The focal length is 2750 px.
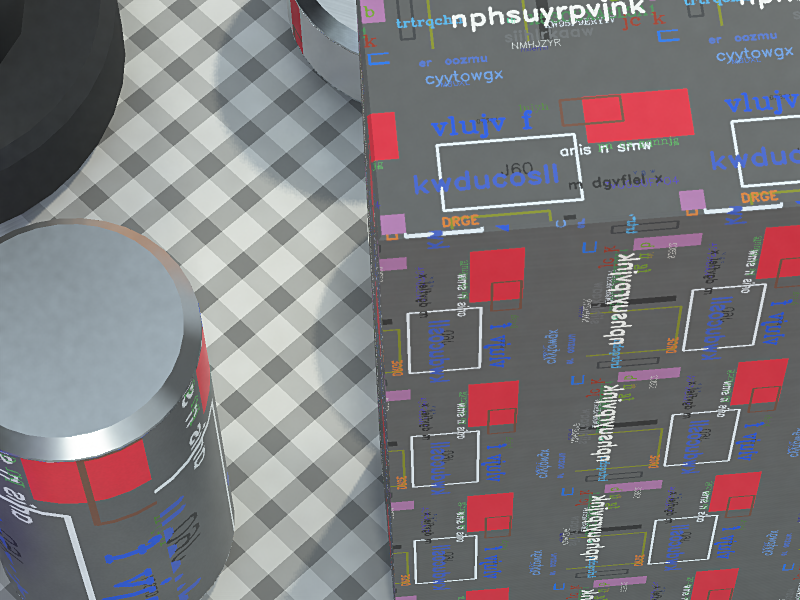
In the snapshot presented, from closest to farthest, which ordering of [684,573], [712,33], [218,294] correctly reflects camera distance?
[712,33], [684,573], [218,294]

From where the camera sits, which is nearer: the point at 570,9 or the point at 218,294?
the point at 570,9

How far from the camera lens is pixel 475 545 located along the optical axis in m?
0.694

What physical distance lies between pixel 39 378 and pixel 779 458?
178 mm

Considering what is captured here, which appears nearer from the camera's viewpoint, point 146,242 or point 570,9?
point 570,9

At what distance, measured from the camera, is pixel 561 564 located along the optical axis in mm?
710

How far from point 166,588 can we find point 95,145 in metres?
0.156

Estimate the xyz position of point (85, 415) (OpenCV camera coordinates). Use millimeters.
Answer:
(-74, 27, 651)

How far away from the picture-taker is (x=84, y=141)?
81.5 cm

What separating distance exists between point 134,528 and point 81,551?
0.054ft

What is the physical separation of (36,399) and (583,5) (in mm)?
169

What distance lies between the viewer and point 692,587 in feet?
2.400

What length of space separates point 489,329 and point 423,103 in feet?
0.179

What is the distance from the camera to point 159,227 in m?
0.815

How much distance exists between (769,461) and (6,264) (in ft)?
0.627

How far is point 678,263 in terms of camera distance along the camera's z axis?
57.2 cm

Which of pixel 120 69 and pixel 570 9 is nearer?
pixel 570 9

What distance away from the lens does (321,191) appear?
0.820 meters

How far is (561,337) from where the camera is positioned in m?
0.597

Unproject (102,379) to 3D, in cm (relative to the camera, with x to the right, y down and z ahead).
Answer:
(-7.1, 1.9, 65.5)

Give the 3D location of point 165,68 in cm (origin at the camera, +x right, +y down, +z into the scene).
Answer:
(-7.2, -7.1, 84.2)

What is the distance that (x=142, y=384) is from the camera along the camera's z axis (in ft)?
2.146

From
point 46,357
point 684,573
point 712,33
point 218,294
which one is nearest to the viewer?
point 712,33
